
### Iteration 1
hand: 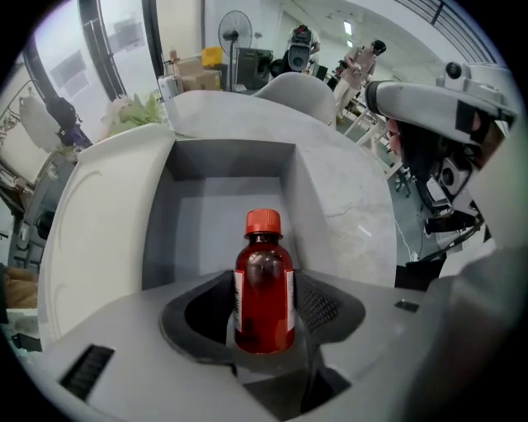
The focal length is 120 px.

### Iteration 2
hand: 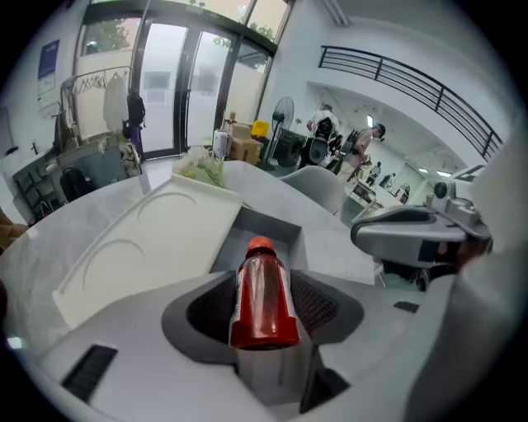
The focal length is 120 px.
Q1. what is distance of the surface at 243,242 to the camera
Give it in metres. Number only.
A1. 0.223

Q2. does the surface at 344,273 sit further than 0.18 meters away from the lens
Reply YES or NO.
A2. YES

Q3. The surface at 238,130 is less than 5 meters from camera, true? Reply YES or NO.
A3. YES

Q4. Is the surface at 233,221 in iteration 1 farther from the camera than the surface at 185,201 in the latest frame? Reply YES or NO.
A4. NO

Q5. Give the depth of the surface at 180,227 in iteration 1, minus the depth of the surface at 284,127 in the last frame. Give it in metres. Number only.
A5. -2.509

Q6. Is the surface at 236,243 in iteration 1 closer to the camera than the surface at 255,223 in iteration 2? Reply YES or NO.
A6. YES

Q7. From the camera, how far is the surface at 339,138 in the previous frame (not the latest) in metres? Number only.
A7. 0.247

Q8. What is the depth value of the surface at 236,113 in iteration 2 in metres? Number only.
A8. 2.308

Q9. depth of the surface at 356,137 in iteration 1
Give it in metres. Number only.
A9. 1.818

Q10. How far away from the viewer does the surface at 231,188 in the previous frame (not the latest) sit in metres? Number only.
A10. 0.147

